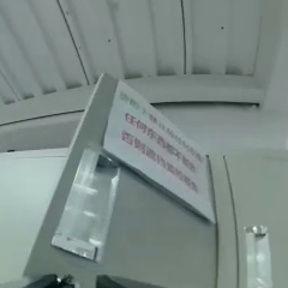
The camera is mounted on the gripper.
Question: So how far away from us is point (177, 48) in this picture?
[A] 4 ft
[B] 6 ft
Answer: A

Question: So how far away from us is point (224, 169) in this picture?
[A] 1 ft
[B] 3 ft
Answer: A

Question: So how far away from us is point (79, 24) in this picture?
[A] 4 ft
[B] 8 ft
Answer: A

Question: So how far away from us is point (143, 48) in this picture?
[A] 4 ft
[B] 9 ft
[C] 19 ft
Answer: A

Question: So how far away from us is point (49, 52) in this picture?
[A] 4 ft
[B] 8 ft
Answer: A

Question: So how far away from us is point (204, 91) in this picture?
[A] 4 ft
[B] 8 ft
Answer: A

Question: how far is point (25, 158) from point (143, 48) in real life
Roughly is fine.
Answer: 4 ft

